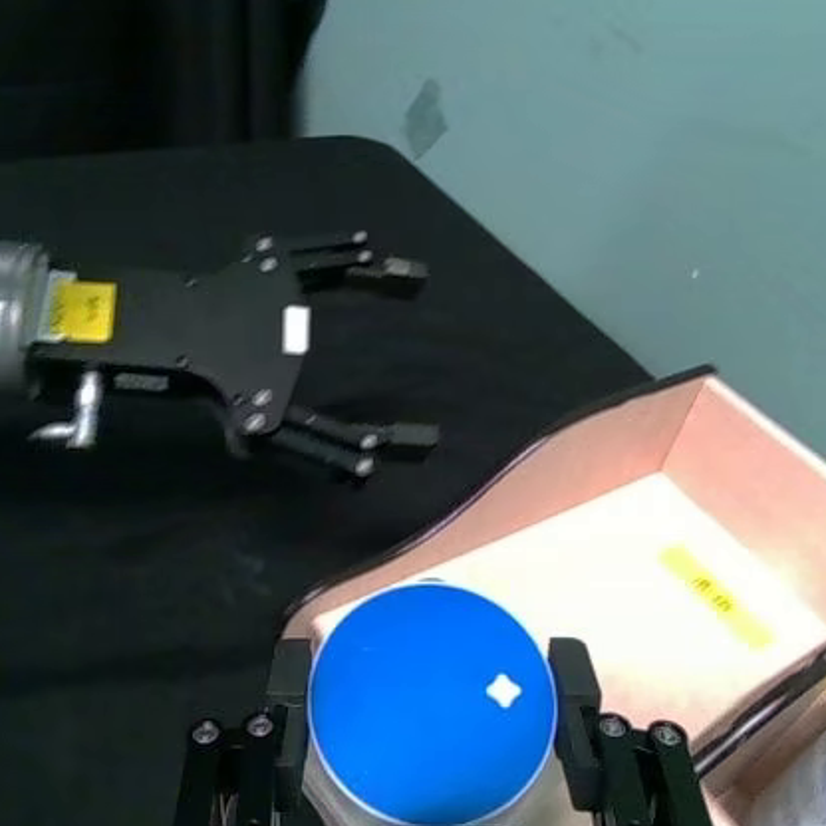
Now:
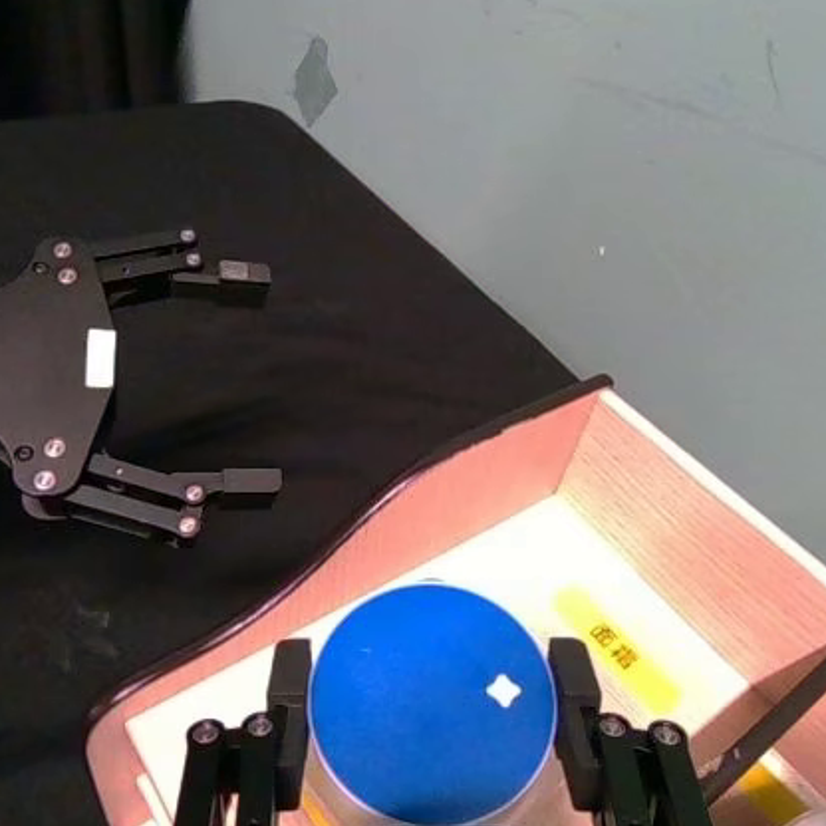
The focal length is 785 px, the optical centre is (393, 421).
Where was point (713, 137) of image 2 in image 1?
[805, 172]
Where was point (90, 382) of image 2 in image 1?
[287, 348]
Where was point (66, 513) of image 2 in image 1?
[265, 452]
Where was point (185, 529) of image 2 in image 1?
[361, 469]
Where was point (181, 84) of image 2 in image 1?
[294, 121]
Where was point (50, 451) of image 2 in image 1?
[260, 399]
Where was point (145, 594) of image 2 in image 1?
[292, 548]
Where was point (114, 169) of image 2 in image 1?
[246, 193]
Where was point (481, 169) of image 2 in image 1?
[582, 200]
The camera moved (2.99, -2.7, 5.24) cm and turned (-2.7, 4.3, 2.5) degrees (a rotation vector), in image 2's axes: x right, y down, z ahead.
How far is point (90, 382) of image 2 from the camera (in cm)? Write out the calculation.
In image 1: (287, 348)
Lens distortion: small
With the camera's turn undone = (287, 348) rotated by (2.7, -4.3, -2.5) degrees = (222, 315)
Disparity in x = 222 - 90 = 132 px
Pixels from centre = 222 - 393 = -171 px
Depth = (focal length · move right - pixels from centre · move ahead) / disparity = (785 · 2.99 - (-171) · 5.24) / 132 = (2347.15 - (-896.04)) / 132 = 3243.19 / 132 = 24.6 cm
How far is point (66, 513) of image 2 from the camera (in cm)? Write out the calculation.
In image 1: (265, 452)
Lens distortion: small
With the camera's turn undone = (265, 452) rotated by (2.7, -4.3, -2.5) degrees = (205, 422)
Disparity in x = 205 - 66 = 139 px
Pixels from centre = 205 - 393 = -188 px
Depth = (focal length · move right - pixels from centre · move ahead) / disparity = (785 · 2.99 - (-188) · 5.24) / 139 = (2347.15 - (-985.12)) / 139 = 3332.27 / 139 = 24.0 cm
